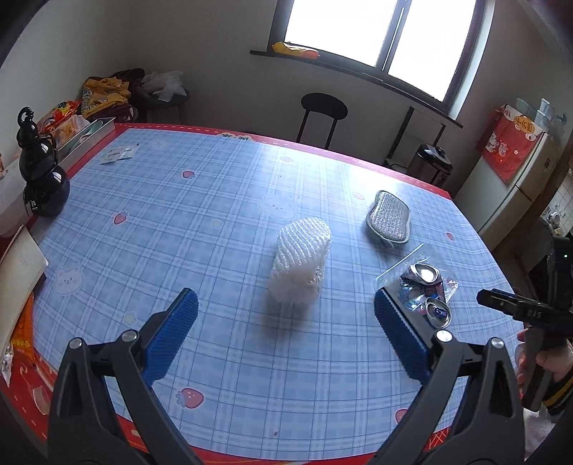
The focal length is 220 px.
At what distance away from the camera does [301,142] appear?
52.57 inches

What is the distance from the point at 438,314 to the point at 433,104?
168.8 centimetres

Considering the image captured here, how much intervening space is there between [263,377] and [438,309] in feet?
0.816

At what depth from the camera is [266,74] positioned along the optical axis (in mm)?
990

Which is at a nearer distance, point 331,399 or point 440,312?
point 331,399

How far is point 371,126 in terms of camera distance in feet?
4.119

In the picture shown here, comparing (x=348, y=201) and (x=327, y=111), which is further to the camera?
(x=327, y=111)

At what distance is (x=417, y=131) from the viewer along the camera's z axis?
4.115 feet

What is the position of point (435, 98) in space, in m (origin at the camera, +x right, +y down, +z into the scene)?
(1.137, -1.011, 1.184)

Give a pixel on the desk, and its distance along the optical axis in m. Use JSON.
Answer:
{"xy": [186, 229], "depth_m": 0.310}

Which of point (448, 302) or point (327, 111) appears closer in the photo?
point (448, 302)

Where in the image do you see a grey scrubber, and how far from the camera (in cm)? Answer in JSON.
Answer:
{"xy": [389, 216], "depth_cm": 40.0}

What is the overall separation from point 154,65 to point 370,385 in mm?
1553

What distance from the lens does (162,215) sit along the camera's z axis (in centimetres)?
31.7

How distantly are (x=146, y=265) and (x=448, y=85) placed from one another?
2.036m

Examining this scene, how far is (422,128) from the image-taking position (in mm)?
1231

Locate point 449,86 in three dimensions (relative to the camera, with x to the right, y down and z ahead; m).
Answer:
(1.260, -1.118, 1.083)

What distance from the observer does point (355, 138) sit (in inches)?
52.22

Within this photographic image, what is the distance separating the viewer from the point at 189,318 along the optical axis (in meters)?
0.097

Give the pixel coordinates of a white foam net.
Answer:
[299, 265]
